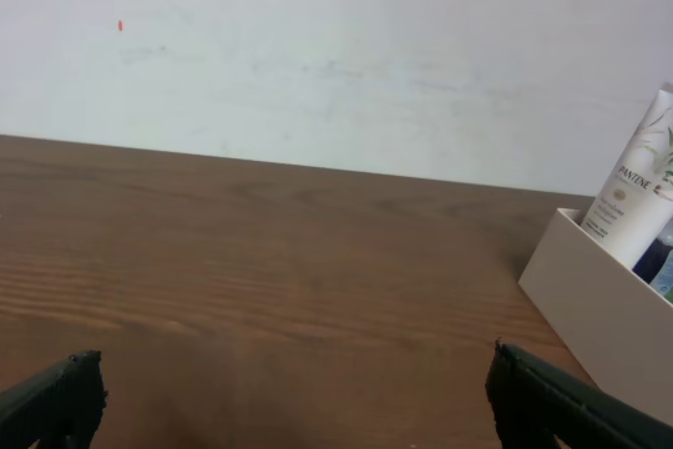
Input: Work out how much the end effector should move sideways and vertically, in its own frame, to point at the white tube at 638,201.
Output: 27.2 cm to the right, then 4.8 cm down
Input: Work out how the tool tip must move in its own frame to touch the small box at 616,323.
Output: 24.9 cm to the right, then 12.8 cm down, then 17.0 cm forward
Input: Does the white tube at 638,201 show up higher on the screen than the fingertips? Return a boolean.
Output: True
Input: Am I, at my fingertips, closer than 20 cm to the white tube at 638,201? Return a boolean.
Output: False
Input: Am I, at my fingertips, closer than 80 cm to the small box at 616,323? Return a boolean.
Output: True
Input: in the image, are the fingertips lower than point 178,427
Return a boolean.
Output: False
